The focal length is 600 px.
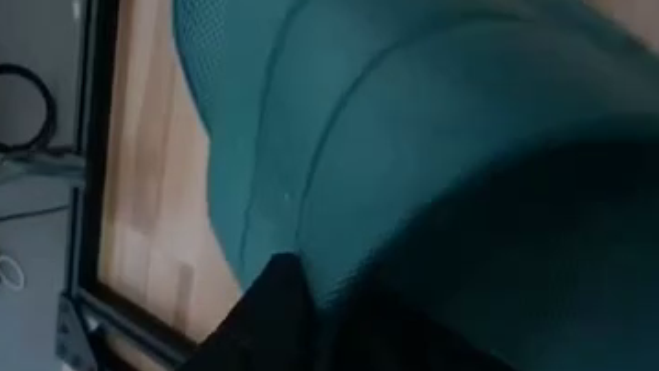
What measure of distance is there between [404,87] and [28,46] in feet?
6.995

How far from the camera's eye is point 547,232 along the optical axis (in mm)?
133

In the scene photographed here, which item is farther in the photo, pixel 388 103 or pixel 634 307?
pixel 634 307

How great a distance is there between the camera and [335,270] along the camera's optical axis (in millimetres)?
90

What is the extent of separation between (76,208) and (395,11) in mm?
409

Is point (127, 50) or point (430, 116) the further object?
point (127, 50)

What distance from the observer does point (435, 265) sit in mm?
132

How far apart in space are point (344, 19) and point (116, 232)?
0.389m

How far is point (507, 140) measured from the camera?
83 mm

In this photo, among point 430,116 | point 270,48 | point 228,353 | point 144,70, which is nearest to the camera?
point 228,353

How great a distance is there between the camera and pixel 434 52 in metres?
0.100

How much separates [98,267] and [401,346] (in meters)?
0.452

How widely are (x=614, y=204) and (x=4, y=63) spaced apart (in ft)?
7.444

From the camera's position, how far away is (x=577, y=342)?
0.438ft

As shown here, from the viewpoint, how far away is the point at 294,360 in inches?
2.65

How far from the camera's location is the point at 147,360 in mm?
441

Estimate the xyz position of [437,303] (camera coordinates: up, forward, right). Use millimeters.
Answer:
(-25, 131, 23)

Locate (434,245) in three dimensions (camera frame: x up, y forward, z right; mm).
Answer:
(-13, 130, 22)

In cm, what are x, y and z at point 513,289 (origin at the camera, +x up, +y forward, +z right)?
(-2.3, 13.4, 3.9)

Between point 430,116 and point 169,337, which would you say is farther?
point 169,337

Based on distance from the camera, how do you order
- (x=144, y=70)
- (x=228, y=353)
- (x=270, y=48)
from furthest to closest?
(x=144, y=70)
(x=270, y=48)
(x=228, y=353)

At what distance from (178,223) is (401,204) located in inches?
13.82

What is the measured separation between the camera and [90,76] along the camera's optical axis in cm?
42.6
